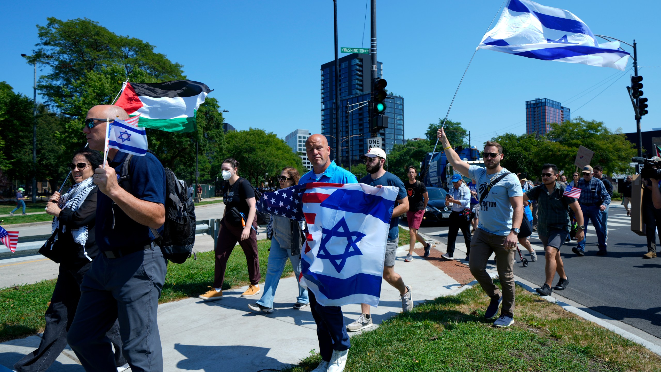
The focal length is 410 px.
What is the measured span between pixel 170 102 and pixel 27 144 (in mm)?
46459

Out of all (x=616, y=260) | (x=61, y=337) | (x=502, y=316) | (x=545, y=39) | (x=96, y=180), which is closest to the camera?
(x=96, y=180)

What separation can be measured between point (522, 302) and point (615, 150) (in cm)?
3752

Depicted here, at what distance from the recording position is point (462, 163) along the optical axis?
5027 millimetres

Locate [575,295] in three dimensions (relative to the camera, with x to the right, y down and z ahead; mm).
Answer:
(3645, 1630, 6070)

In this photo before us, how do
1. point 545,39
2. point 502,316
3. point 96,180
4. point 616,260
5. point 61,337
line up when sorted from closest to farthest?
point 96,180, point 61,337, point 502,316, point 545,39, point 616,260

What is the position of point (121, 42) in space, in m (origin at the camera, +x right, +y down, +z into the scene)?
(-19.16, -13.16, 37.47)

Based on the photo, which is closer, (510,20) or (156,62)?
(510,20)

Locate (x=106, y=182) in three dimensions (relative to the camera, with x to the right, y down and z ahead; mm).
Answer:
(-1189, -20, 2170)

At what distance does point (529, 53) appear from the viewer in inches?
232

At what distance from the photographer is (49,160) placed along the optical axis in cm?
4681

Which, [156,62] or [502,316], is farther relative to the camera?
[156,62]

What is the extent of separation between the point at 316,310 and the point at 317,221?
731 millimetres

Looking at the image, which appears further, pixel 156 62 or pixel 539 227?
pixel 156 62

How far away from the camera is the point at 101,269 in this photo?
250 cm

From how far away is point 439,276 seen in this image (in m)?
7.30

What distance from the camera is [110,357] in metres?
2.67

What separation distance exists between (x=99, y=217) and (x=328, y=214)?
5.35ft

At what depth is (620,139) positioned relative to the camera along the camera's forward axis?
120 feet

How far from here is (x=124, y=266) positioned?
8.17 ft

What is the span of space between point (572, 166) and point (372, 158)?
1562 inches

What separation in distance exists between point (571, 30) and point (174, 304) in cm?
685

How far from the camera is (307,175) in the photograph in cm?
389
